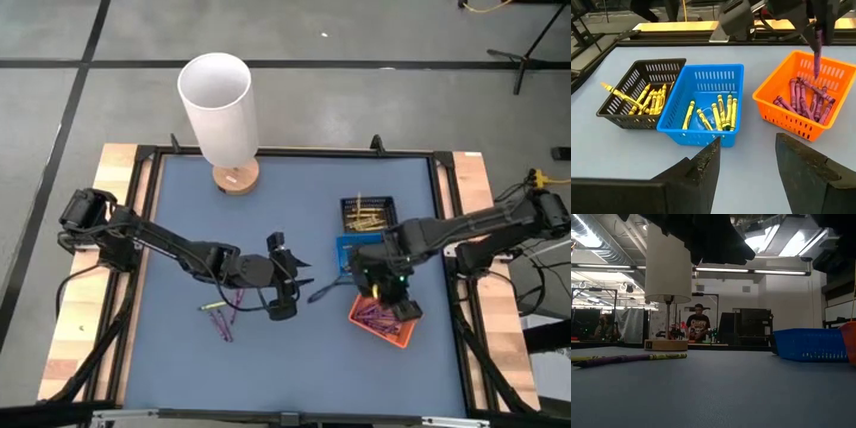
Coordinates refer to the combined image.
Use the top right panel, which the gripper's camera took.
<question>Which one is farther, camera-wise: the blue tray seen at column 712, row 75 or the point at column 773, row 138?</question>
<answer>The blue tray seen at column 712, row 75.</answer>
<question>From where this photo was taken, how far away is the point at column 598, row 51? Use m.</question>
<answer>2.460 m.</answer>
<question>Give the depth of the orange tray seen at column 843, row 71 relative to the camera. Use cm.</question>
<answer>30.9 cm.</answer>
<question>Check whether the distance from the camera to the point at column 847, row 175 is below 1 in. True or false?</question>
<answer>False.</answer>
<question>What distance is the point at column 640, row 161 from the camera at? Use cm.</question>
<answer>30.1 cm.</answer>
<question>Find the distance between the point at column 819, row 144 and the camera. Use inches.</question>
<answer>10.7 in.</answer>
